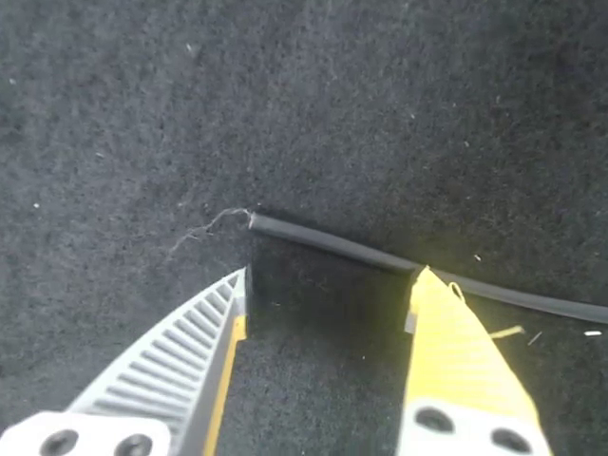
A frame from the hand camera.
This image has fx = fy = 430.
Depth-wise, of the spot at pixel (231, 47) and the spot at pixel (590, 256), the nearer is the spot at pixel (231, 47).
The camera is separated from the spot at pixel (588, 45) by 104 millimetres.
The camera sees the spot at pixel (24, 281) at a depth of 119 millimetres.
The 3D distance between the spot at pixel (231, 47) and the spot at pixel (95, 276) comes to 71 millimetres.
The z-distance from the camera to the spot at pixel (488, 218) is 117 millimetres.
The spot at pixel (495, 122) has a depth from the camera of 109 millimetres.
